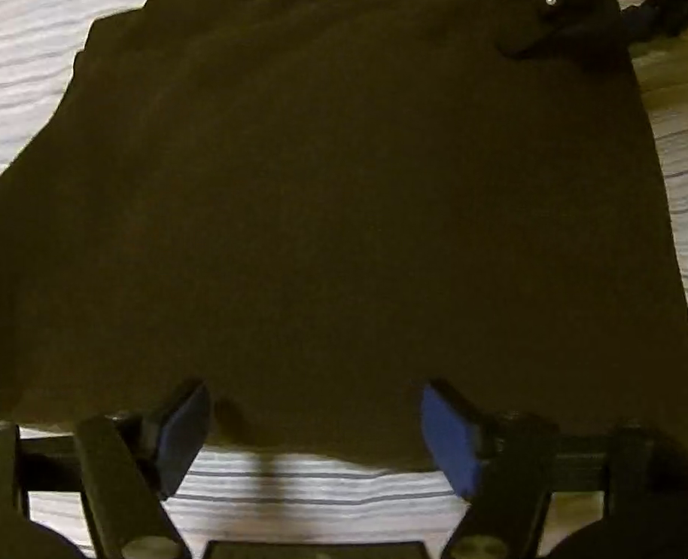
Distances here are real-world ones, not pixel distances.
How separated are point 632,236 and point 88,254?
0.232 metres

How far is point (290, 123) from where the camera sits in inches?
9.69

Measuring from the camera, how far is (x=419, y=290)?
8.19 inches

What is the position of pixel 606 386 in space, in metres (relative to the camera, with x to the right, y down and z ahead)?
(0.091, 0.037, 0.179)

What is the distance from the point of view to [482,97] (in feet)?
0.768

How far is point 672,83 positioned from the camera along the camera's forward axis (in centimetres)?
24.1

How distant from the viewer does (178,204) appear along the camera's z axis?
23.8 cm

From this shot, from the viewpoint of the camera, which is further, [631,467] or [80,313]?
[80,313]

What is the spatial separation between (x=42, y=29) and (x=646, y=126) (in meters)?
0.411

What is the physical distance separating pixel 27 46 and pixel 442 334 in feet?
1.211

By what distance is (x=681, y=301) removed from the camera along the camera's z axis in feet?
0.625

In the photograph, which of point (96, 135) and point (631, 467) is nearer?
point (631, 467)

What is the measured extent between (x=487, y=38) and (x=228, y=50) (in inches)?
5.18

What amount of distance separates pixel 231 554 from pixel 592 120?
224 millimetres

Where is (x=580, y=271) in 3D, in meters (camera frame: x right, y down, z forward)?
(0.089, -0.003, 0.200)

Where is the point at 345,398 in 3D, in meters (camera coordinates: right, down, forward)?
(0.000, 0.042, 0.197)

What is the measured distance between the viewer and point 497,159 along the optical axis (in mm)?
222

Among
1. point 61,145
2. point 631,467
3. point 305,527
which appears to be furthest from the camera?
point 61,145

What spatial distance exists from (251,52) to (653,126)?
201 mm

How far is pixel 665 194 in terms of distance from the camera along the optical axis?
208 millimetres

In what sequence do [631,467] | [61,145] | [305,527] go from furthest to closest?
[61,145] → [305,527] → [631,467]

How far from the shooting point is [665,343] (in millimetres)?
184
